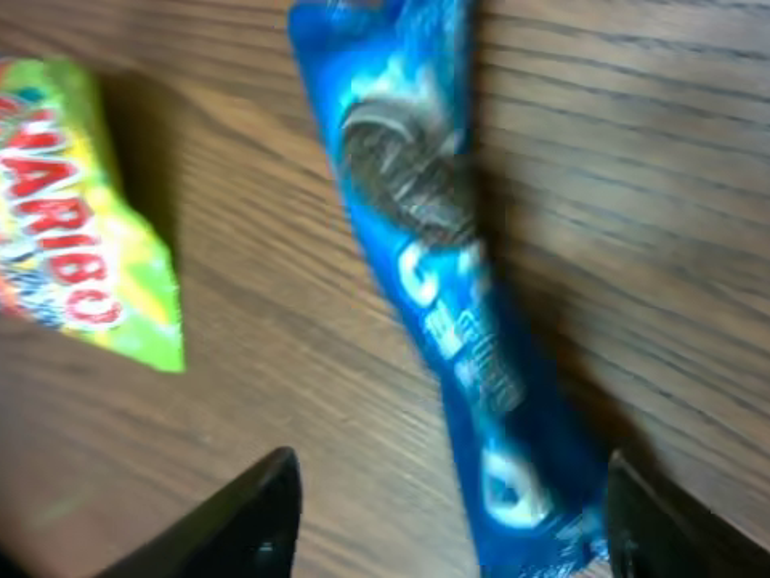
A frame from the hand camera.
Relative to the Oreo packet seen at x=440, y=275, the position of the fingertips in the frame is lower.
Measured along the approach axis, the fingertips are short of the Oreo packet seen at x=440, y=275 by 6.2 cm.
